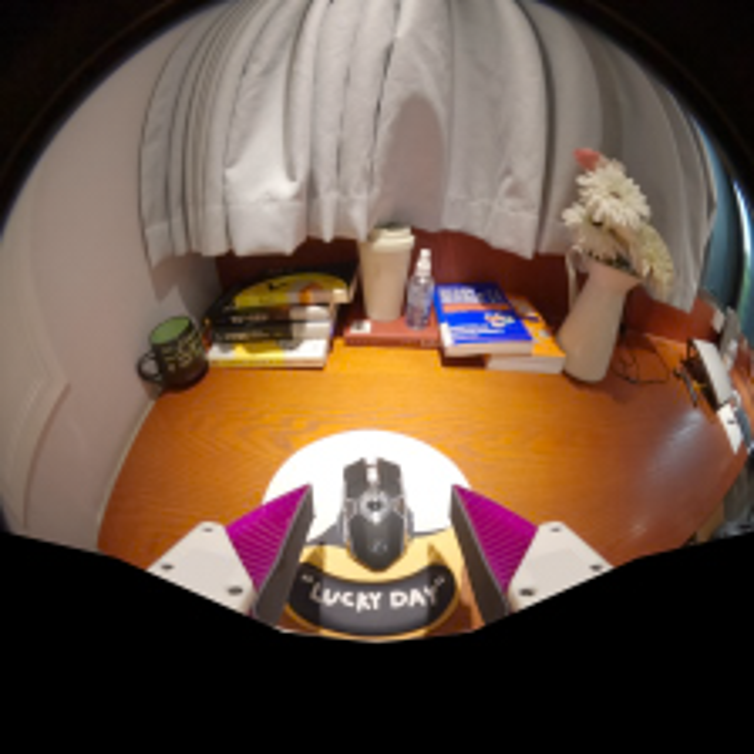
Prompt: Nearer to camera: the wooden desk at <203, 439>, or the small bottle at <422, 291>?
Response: The wooden desk is the nearer one.

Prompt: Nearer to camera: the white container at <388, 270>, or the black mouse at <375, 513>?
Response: The black mouse is the nearer one.

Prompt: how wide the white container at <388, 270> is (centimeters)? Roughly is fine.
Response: Something like 7 centimeters.

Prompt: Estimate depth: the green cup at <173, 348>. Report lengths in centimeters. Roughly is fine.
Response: The camera is 37 centimeters from the green cup at <173, 348>.

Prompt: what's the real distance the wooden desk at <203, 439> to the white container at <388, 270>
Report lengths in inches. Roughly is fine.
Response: Just about 15 inches.

